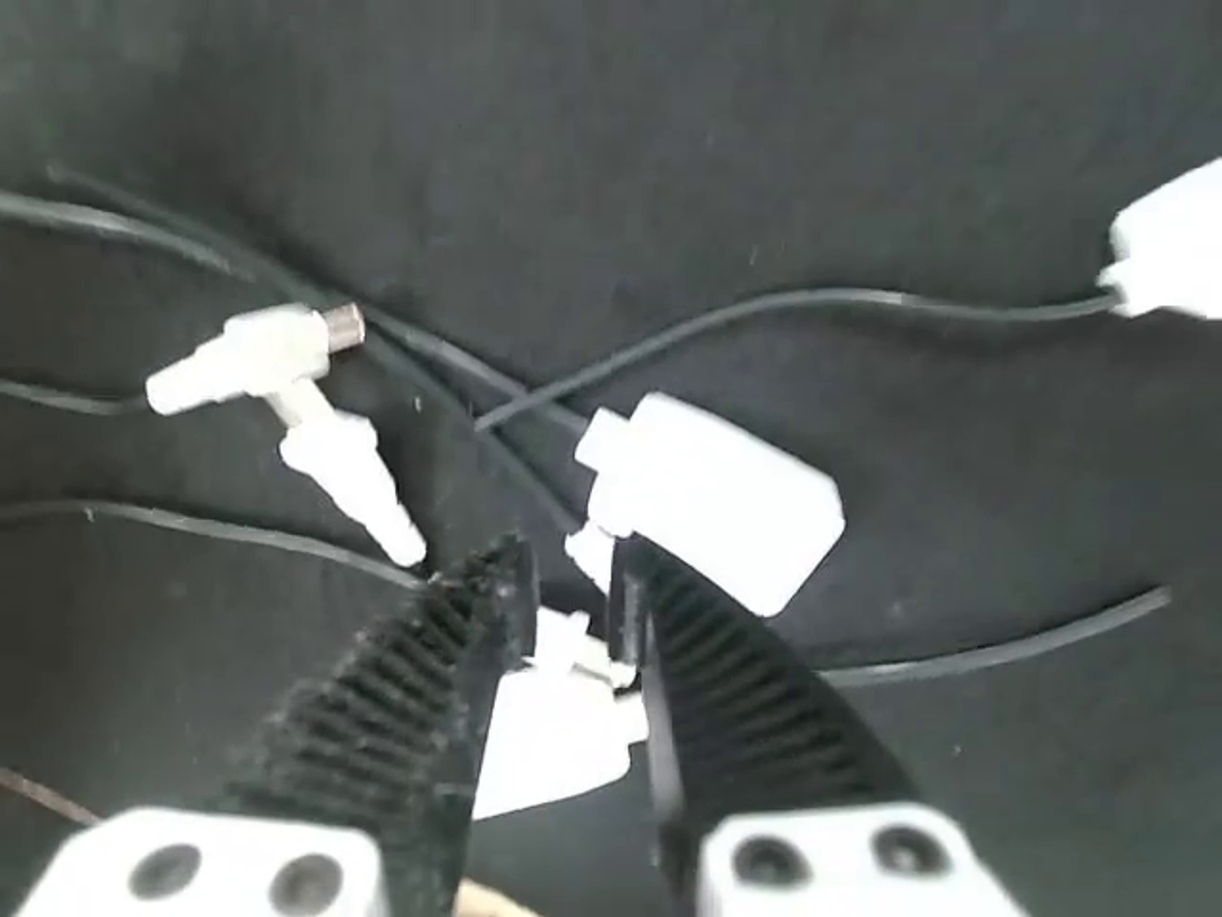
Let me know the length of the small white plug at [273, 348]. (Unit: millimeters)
45 mm
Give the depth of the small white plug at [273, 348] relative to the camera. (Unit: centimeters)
17.2 cm
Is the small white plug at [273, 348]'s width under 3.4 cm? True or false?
True
